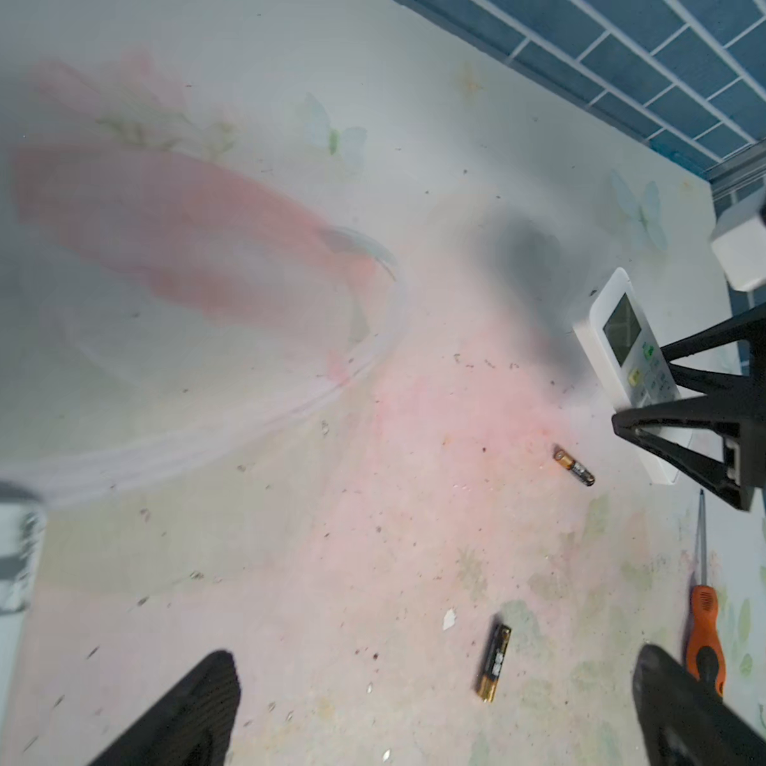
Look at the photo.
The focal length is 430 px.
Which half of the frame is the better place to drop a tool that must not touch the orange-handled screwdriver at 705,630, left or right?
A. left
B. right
A

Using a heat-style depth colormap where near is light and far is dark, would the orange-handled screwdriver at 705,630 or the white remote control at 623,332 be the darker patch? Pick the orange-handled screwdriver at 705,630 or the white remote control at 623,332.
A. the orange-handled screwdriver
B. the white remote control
A

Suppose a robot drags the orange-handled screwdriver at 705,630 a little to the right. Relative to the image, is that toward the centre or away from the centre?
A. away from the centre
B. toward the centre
A

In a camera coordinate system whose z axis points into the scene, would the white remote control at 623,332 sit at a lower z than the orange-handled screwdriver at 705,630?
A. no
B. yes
B

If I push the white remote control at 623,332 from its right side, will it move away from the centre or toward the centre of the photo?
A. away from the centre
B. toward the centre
B

